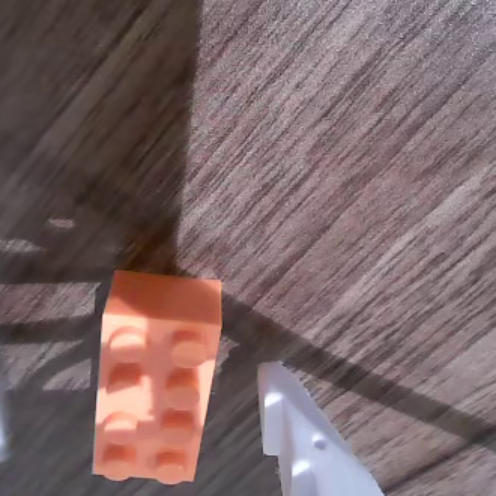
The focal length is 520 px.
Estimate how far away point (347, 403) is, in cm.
10.1
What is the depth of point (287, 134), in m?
0.080
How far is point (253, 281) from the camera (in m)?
0.090
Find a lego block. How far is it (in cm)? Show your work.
Pixel: (155, 381)
Opposite edges: (148, 478), (165, 276)
Apparent size = sqrt((165 - 148)^2 + (478 - 276)^2) = 203 px
Physical size: about 3.5 cm
Depth = focal length * physical size / apparent size = 520 * 3.5 / 203 = 9.0 cm
